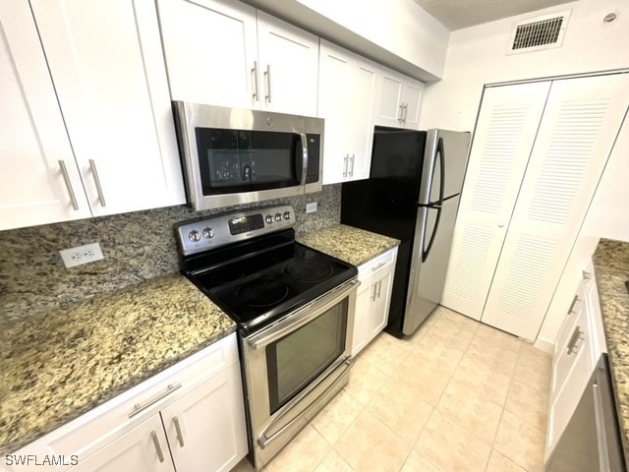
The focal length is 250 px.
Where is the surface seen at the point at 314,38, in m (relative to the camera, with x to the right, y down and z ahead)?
(0.00, -1.02, 1.31)

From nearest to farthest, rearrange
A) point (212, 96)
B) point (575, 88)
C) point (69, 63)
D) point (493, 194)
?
1. point (69, 63)
2. point (212, 96)
3. point (575, 88)
4. point (493, 194)

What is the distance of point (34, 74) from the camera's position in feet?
2.30

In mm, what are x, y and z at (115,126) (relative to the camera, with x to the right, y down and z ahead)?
(-673, -370, 862)

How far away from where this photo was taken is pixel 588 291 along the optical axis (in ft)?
5.12

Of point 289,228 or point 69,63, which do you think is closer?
point 69,63

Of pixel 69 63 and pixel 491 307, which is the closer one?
pixel 69 63

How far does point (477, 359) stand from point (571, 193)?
142 cm

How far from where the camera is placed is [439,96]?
2.25m

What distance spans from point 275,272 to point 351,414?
105cm

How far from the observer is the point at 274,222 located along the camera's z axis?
1698 mm

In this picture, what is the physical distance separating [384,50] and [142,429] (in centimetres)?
212

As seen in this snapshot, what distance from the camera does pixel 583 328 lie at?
4.51 feet

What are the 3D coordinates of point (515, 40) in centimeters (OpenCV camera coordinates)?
(145, -141, 184)

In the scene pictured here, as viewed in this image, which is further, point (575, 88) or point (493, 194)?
point (493, 194)

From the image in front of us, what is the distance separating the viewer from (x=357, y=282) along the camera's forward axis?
153 cm

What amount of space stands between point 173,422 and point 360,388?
1269mm

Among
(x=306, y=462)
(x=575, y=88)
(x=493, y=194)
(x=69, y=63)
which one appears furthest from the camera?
(x=493, y=194)

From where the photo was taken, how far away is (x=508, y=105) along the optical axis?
6.36 feet

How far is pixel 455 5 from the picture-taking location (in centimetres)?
169

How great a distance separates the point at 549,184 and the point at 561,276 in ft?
2.35

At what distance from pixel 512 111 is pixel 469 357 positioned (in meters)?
1.95

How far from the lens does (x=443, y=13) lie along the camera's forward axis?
1800 mm
